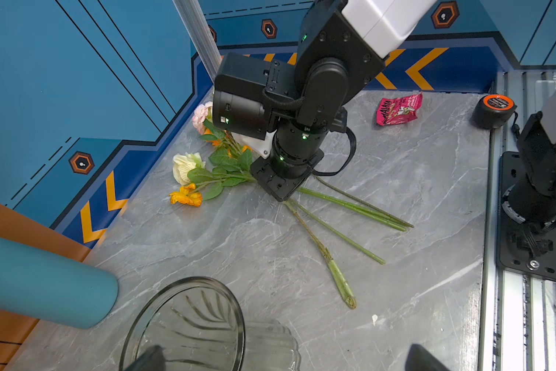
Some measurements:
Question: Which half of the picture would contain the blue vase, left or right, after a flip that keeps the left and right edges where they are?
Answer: left

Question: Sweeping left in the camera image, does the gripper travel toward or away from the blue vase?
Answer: toward

